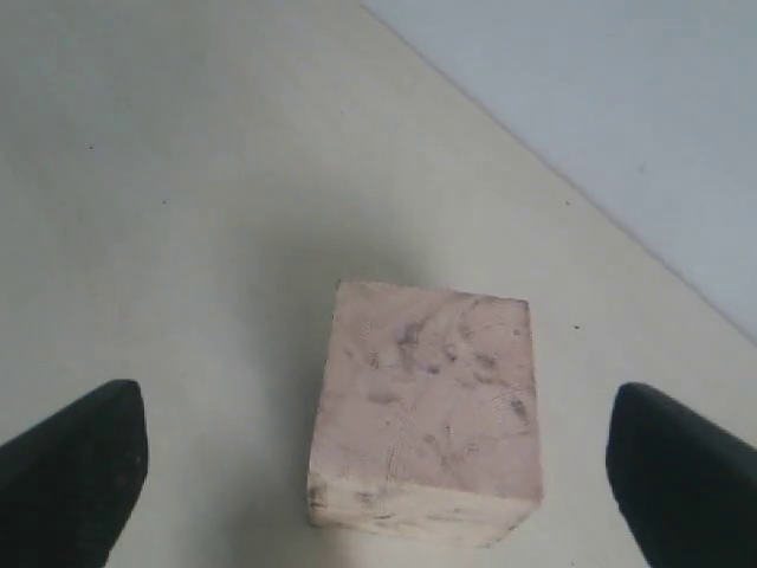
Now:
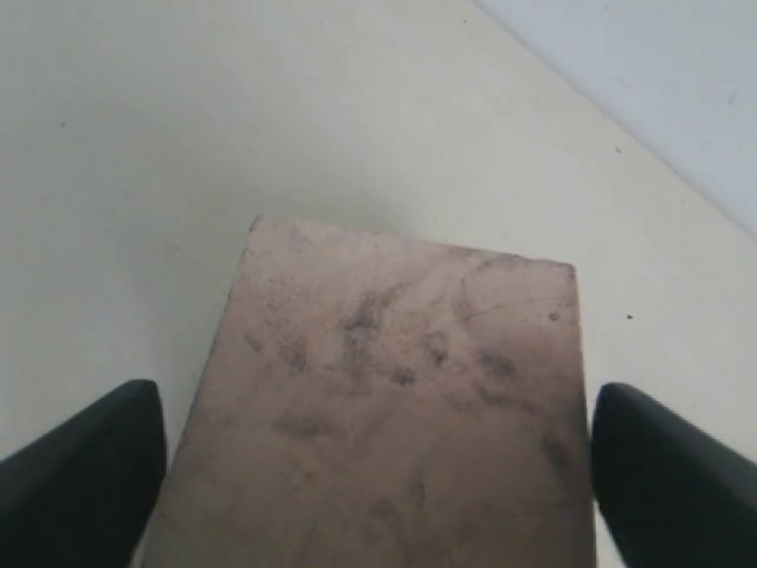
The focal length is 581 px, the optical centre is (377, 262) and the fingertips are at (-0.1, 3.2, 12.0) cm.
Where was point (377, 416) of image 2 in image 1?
[420, 391]
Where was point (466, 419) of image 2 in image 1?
[469, 391]
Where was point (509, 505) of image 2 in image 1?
[493, 435]
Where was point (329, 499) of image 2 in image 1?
[400, 435]
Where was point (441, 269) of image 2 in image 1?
[450, 306]
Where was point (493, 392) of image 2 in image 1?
[484, 376]
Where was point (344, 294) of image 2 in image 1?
[395, 323]
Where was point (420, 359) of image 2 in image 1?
[442, 359]
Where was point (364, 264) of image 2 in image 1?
[405, 305]
